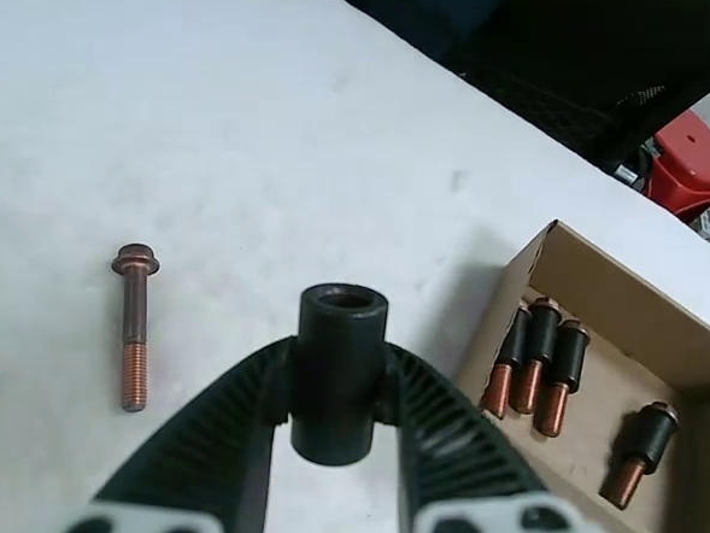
(1) Depth estimate for the box wall at (518, 281), please.
Solution: Approx. 0.285 metres.
(2) What's the camera depth reading for the bolt at (134, 326)?
Solution: Approx. 0.233 metres.
